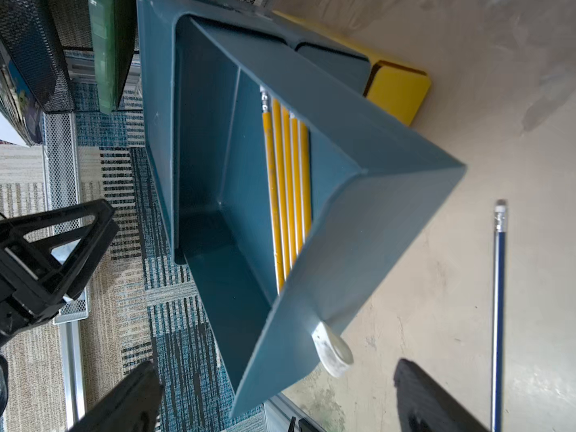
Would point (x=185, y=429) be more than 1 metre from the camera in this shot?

no

